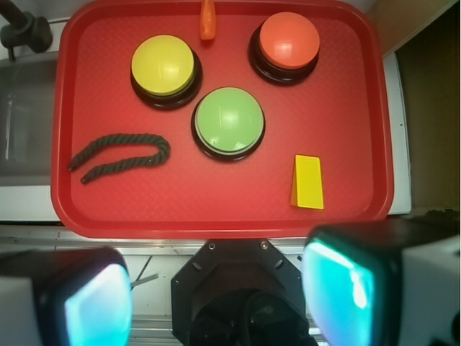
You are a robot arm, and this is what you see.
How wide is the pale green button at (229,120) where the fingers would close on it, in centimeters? 8.0
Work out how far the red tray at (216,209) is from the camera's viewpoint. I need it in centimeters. 28.5
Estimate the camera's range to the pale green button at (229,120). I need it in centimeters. 26.0
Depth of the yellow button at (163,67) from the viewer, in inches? 10.2
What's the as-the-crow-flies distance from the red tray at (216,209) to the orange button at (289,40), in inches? 8.4
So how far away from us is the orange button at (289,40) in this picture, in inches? 10.5
